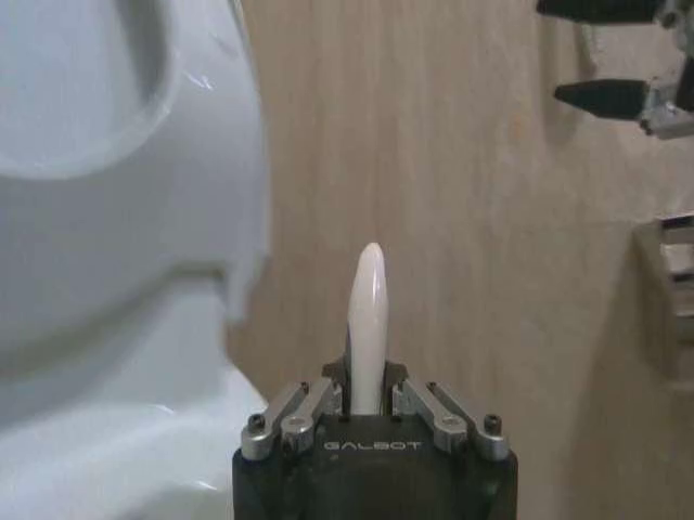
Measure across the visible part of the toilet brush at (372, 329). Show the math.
Real size ~ 2.1 cm
Edge pixels: (347, 329), (387, 329)
Size in pixels = 387 - 347 = 40 px
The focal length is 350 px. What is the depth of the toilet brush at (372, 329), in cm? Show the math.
Depth = focal length * real size / size in pixels = 350 * 2.1 / 40 = 18.4 cm
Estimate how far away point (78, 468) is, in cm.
19.8
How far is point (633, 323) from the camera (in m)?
0.374
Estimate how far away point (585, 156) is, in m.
0.401
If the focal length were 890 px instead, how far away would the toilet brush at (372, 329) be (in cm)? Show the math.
Depth = focal length * real size / size in pixels = 890 * 2.1 / 40 = 46.7 cm
